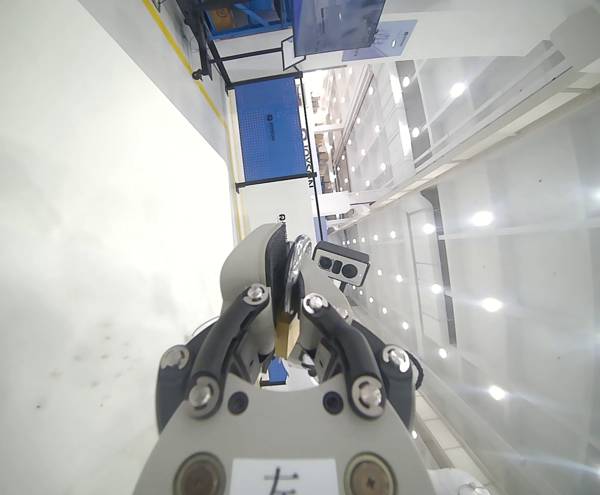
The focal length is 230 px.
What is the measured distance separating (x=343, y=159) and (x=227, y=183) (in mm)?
8878

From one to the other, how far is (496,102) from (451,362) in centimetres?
647.0

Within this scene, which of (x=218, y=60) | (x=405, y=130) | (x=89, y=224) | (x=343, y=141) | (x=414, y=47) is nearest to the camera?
(x=89, y=224)

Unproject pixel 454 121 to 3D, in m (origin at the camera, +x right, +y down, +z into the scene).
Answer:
(3.739, -3.023, 5.333)

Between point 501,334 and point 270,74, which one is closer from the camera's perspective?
point 270,74

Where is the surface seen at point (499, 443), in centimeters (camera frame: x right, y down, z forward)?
(481.5, 471.2, 497.0)

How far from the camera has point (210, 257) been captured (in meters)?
0.492

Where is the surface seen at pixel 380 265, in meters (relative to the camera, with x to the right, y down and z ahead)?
(3.065, 0.698, 8.658)

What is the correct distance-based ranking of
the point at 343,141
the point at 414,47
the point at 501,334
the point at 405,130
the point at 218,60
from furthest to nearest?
the point at 343,141
the point at 405,130
the point at 501,334
the point at 414,47
the point at 218,60

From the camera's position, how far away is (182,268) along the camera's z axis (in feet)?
1.201

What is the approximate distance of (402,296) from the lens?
7772mm

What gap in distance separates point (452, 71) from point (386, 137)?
8.164 ft

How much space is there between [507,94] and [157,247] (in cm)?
647.2

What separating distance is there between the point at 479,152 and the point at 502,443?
6897mm

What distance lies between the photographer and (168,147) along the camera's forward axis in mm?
344

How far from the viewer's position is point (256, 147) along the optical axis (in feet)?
9.778

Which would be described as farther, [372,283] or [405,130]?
[372,283]

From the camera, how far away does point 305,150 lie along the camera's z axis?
2.987 m

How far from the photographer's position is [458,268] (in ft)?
19.657

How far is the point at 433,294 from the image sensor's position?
264.24 inches

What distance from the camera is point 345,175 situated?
8772 mm

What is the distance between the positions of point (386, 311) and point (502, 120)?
21.579 ft
